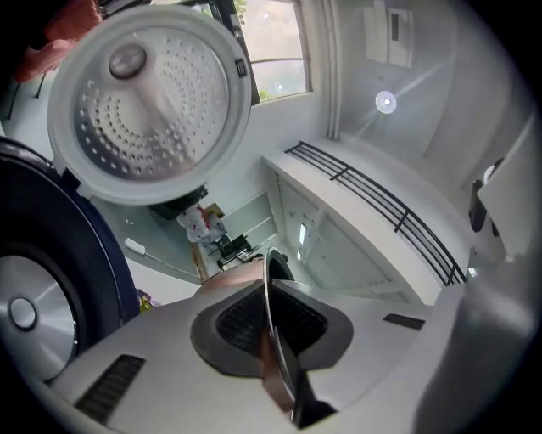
1. Give an estimate of the distance between the spot at (x=281, y=178) and the spot at (x=249, y=120). In metres, please. Tell me briefly.
About 1.73 m apart.
2. Give an estimate of the distance between the spot at (x=279, y=104) and the spot at (x=367, y=262). In metres, please. Tell me briefly.
About 3.90 m apart.
3. Give an estimate of the distance between the spot at (x=251, y=115) and the spot at (x=212, y=261). In metres, please. Tell me briefly.
About 3.69 m apart.
4. How far from the camera would you say the spot at (x=367, y=262) is, in metres? Tell me briefly.
2.16 m.
5. Could you estimate how far the spot at (x=332, y=127) is from the camera, in metres? Answer in a sentence.
The depth is 3.21 m.
6. How far does the camera sit from the spot at (x=249, y=120), in metres? Tell me briefly.
About 2.30 m from the camera.
7. Report the depth value at the spot at (x=251, y=115). In metres, please. Answer in a sentence.
The spot at (x=251, y=115) sits about 2.25 m away.
8. Measured from the camera, is the spot at (x=279, y=104) farther than the spot at (x=212, y=261)? Yes or no?
No.
